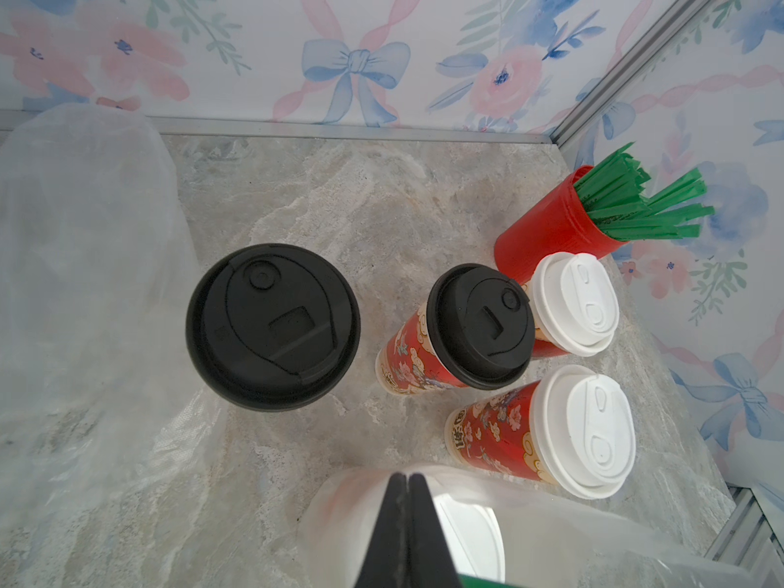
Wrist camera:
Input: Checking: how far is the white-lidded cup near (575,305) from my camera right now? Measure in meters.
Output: The camera is 0.270 m from the white-lidded cup near (575,305).
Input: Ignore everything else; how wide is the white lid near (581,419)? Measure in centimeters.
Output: 7.4 cm
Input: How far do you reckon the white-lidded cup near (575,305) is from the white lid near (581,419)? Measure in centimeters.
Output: The distance is about 8.6 cm.
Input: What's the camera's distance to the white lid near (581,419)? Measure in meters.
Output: That's 0.229 m.
